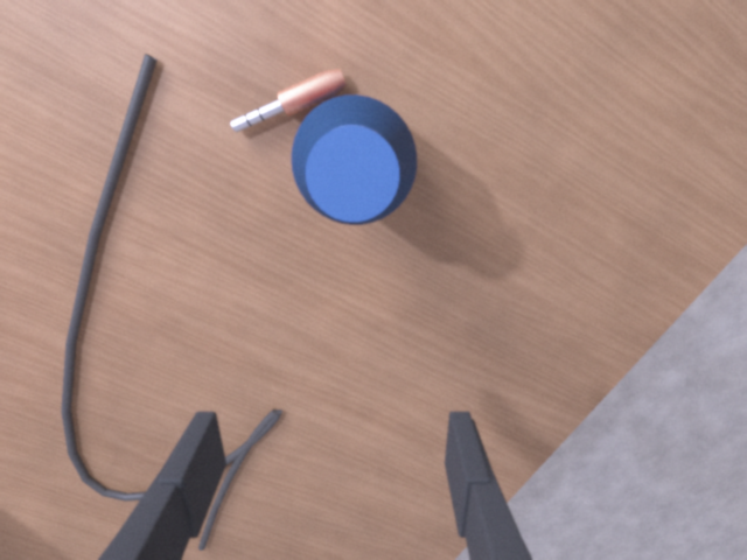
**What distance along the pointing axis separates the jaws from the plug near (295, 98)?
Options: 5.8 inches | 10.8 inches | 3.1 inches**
5.8 inches

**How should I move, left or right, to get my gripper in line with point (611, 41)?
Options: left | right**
right

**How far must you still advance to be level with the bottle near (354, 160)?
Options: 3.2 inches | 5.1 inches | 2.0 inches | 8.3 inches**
2.0 inches

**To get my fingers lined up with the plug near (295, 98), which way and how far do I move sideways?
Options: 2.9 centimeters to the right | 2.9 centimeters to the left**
2.9 centimeters to the left

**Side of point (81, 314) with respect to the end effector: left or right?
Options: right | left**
left

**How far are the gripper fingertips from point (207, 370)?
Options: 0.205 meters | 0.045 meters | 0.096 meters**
0.205 meters

